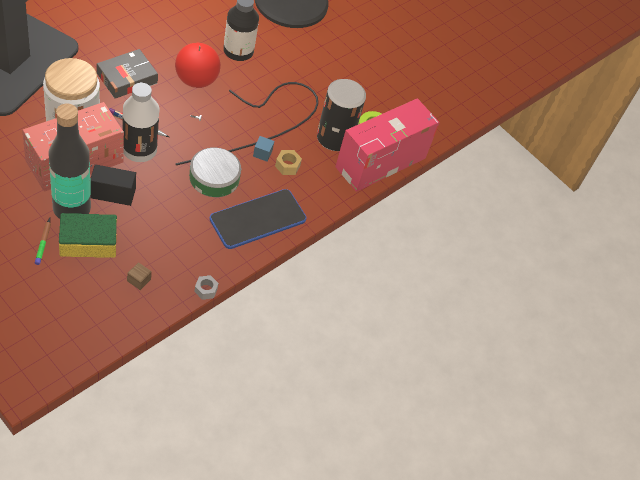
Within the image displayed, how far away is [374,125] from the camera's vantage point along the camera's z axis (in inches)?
68.28

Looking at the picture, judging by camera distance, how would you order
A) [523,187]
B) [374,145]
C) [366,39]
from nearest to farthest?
[374,145] < [366,39] < [523,187]

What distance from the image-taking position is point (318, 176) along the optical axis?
5.842 ft

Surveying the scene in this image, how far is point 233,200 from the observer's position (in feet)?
5.647

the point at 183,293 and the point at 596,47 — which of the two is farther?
the point at 596,47

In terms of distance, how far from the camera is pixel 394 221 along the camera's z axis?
2.604m

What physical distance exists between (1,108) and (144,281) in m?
0.420

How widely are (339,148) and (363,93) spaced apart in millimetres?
117

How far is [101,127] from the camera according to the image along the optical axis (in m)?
1.660

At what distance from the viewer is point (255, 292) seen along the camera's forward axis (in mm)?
2415

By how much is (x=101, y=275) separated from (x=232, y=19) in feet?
1.774

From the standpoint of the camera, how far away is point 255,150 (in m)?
1.767

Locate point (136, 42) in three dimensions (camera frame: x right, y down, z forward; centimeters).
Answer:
(-33.6, -36.2, 189.0)

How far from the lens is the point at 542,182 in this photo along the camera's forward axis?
2.762 meters

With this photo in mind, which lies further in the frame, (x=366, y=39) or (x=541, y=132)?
(x=541, y=132)

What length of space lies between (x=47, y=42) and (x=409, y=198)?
1.113 m

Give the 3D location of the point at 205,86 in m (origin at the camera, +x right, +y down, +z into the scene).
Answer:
(-0.204, -0.273, 1.833)
